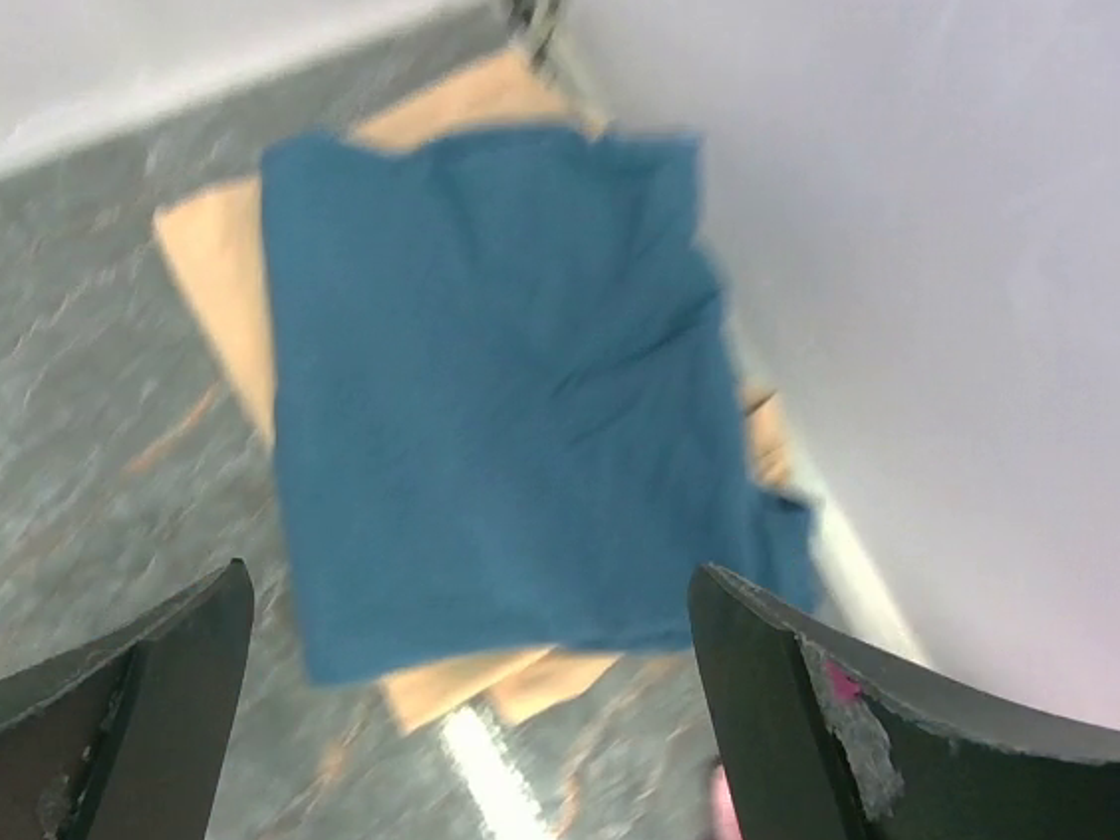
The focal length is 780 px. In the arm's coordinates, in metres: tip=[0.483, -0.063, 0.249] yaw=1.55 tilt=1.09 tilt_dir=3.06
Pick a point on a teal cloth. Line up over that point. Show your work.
Teal cloth: pixel (509, 457)
Where the gripper would land: (421, 626)
Gap right in the image ~ 0.038 m
Gap up in the image ~ 0.076 m
Image right, in the arm's axes = (cos(yaw), sin(yaw)) = (cos(1.55), sin(1.55)) = (0.021, 1.000)
Image up, in the arm's axes = (-sin(yaw), cos(yaw)) = (-1.000, 0.021)
Move = gap right * image right + gap up * image up = 0.038 * (0.021, 1.000) + 0.076 * (-1.000, 0.021) = (-0.075, 0.040) m
New position = tip + move = (0.483, -0.063) + (-0.075, 0.040) = (0.408, -0.023) m
Length of the move = sqrt((-0.075)**2 + 0.040**2) = 0.085 m
Lined up already (within 0.02 m)? 0.085 >= 0.02, so no
